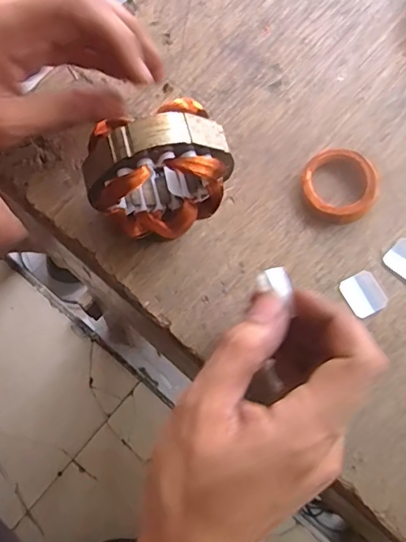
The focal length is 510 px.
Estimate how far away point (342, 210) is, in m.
0.300
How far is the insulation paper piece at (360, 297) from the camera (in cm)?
29.4
